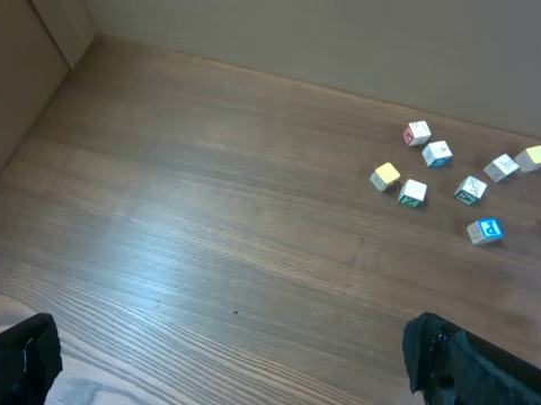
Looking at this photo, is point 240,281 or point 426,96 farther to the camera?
point 426,96

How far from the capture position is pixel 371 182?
0.64m

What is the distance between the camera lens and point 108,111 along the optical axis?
0.68 meters

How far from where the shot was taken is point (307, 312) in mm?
538

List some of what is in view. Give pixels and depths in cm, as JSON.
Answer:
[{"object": "cubes", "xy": [471, 190], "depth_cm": 59.9}]

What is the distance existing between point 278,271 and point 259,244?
5.2 centimetres

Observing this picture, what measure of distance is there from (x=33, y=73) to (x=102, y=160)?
0.20 meters

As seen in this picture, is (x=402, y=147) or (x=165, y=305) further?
(x=402, y=147)

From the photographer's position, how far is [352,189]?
2.066 ft

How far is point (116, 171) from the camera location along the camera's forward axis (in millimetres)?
626

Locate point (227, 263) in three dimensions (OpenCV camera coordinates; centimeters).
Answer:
(-6.8, 9.5, 56.2)

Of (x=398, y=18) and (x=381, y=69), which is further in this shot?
(x=381, y=69)

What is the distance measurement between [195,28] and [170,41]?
0.256ft

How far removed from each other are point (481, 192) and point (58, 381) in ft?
2.26

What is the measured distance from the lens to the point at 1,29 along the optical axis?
54.2 centimetres

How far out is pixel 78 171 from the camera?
623 mm

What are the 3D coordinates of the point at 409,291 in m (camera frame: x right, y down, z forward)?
(0.205, 0.133, 0.560)

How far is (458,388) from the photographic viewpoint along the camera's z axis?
0.08 meters
